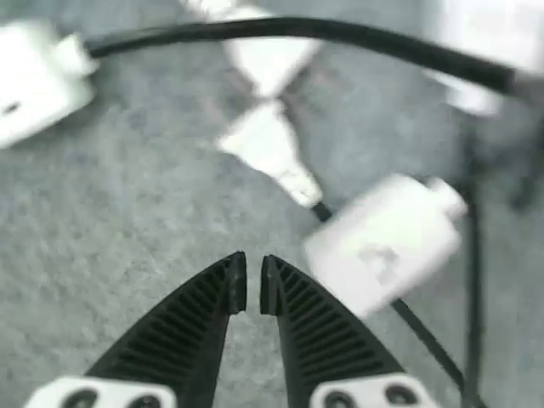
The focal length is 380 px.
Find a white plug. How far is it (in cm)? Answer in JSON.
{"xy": [44, 68], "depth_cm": 11.5}
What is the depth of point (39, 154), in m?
0.144
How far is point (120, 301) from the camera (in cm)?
17.4
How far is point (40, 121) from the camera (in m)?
0.119
